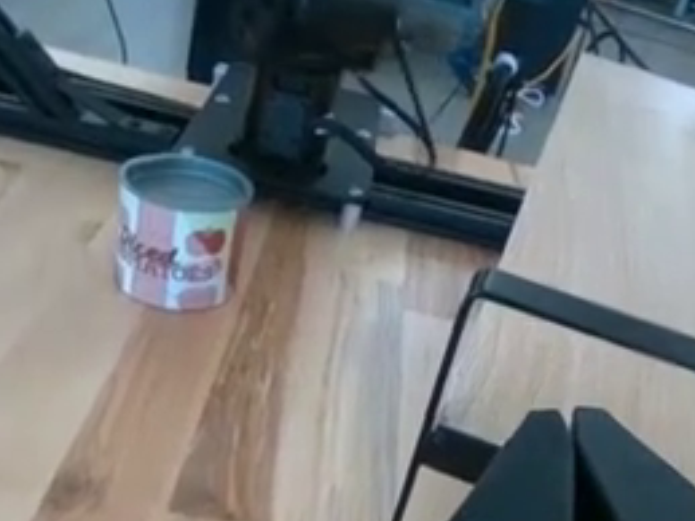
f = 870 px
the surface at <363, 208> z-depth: 590 millimeters.
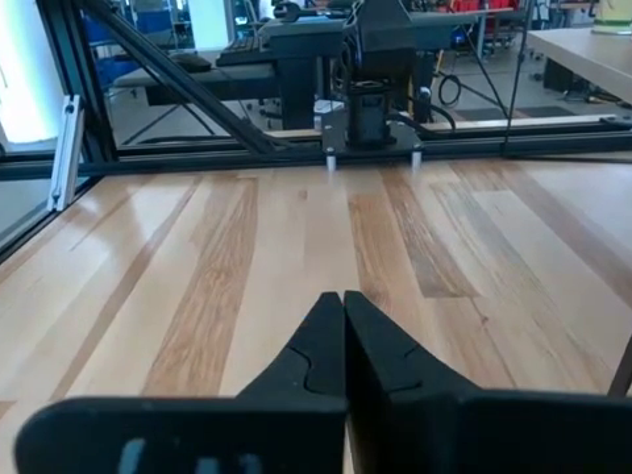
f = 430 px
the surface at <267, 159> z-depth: 560 millimeters.
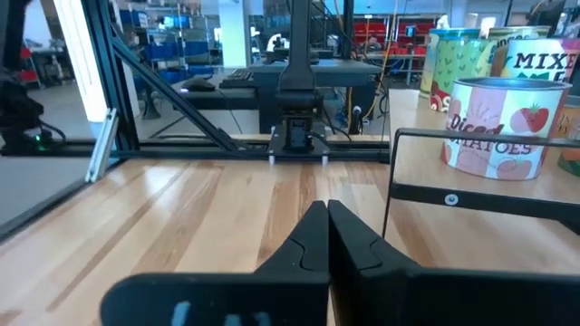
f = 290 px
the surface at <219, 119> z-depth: 1055 millimeters.
